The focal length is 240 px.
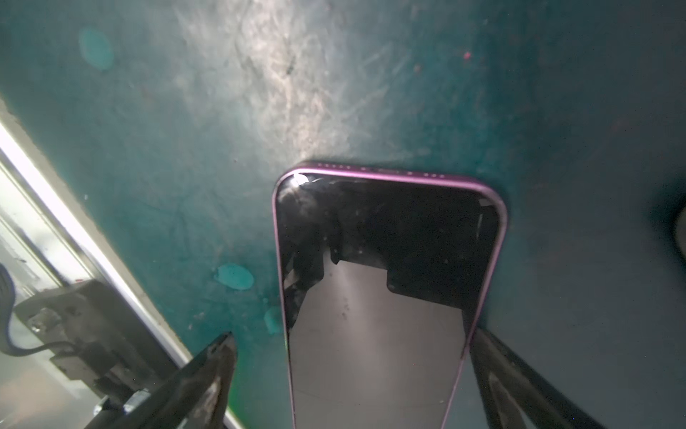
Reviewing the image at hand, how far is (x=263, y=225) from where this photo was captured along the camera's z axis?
0.094 meters

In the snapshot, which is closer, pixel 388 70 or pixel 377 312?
pixel 388 70

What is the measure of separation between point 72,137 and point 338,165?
0.351 feet

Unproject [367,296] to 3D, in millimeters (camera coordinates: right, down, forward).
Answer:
(7, 31, 94)

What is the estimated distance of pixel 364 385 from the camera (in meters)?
0.117

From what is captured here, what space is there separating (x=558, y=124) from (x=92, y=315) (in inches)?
8.14

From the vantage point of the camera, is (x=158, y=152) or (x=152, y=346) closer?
(x=158, y=152)

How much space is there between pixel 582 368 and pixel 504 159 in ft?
0.293

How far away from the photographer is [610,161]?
6.6 cm

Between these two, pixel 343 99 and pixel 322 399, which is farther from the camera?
pixel 322 399

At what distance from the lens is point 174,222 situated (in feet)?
0.333

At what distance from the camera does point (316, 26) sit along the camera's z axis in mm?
65

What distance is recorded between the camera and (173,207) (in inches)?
3.89

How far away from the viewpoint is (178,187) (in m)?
0.094

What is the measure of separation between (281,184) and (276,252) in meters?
0.028

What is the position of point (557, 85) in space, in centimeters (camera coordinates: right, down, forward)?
(5.4, -3.0, 6.2)

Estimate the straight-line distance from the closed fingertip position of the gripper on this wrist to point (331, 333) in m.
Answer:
0.014

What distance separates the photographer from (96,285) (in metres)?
0.121

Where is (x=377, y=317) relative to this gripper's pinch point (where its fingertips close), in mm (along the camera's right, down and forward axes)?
(11, -10, 3)

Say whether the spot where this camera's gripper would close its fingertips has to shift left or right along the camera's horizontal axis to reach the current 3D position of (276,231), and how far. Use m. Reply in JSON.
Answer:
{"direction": "left", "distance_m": 0.028}

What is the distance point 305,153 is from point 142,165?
0.222 feet

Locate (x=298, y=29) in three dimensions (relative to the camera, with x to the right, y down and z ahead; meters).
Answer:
(-0.014, -0.046, 0.066)

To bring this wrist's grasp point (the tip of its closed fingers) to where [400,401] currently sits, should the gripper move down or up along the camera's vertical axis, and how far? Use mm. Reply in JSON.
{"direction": "down", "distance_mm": 36}

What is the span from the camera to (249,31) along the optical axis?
2.70 inches

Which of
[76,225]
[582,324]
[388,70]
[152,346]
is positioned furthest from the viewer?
[152,346]

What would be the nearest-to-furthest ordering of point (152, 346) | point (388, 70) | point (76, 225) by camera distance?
point (388, 70) → point (76, 225) → point (152, 346)

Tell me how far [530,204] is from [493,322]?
0.151 feet
